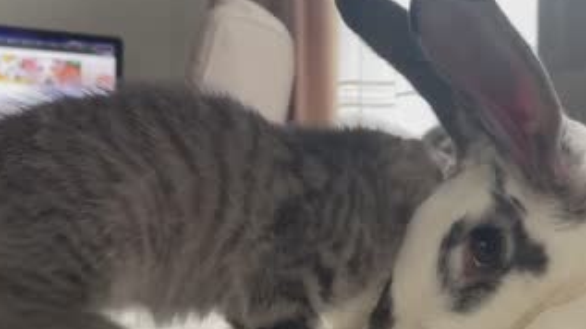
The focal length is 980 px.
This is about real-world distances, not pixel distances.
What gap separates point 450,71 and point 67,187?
425mm

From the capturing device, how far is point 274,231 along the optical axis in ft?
3.57

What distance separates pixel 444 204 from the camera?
2.94ft

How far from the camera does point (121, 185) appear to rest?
1.05m

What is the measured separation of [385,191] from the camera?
115 centimetres

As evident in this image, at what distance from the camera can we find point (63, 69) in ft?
12.7

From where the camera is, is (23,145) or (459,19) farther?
(23,145)

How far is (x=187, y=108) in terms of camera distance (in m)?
1.15

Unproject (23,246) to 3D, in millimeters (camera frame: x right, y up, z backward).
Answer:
(-262, -81, -971)

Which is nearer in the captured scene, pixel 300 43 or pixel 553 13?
pixel 553 13

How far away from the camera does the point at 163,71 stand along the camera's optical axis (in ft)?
14.8

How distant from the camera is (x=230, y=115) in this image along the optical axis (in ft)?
3.87

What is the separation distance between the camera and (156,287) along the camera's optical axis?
1121 millimetres

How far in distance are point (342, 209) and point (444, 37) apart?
1.20 feet

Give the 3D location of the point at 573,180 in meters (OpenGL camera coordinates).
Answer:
(0.25, -0.01, -0.85)

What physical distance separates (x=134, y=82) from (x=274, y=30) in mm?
1373

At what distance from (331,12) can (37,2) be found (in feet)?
4.99

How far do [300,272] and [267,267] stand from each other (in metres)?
0.04

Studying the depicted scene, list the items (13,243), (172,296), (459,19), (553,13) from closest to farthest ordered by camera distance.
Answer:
(459,19), (13,243), (172,296), (553,13)

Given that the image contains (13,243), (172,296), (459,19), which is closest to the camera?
(459,19)

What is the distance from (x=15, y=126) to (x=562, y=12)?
65.0 inches

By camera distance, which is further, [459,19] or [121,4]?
[121,4]

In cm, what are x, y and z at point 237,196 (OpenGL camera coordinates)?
(-6, -4, -111)
